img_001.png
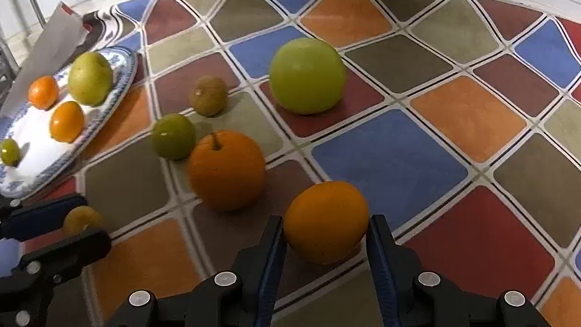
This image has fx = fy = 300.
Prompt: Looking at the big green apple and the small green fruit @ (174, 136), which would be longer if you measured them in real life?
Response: the big green apple

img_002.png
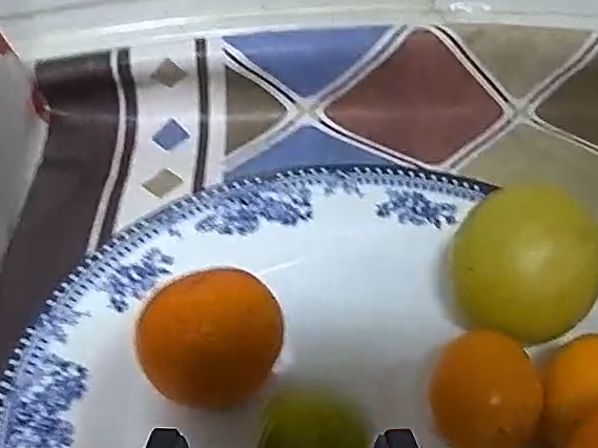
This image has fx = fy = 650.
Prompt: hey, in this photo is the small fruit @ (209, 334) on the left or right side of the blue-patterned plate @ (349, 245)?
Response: left

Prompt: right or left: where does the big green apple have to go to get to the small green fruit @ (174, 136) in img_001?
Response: left

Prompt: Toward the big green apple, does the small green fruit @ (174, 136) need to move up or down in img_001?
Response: up

